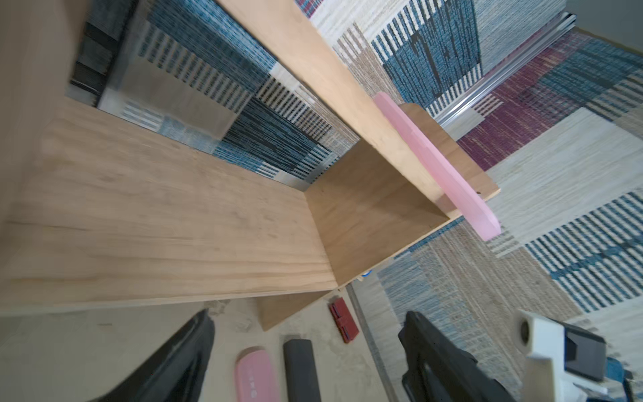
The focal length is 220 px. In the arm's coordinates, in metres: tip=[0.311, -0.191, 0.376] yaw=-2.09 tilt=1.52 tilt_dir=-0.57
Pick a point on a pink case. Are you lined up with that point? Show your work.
Pink case: at (255, 381)
Where the gripper would land if lowered vertically: below the picture
Gap right in the picture ≈ 0.197 m
Gap up in the picture ≈ 0.130 m
Picture right, in the arm's axes = (cos(yaw), sin(yaw)) = (cos(-2.09), sin(-2.09)) = (-0.496, -0.868)
Picture up, in the arm's axes = (-sin(yaw), cos(yaw)) = (0.868, -0.496)
Move = gap right × picture right + gap up × picture up = 0.197 × (-0.496, -0.868) + 0.130 × (0.868, -0.496) = (0.015, -0.235) m
Target = tip + move = (0.311, -0.191) + (0.015, -0.235) = (0.326, -0.426) m
Distance to move = √(0.015² + (-0.235)²) = 0.235 m
Lined up (within 0.02 m)? 0.235 ≥ 0.02, so no
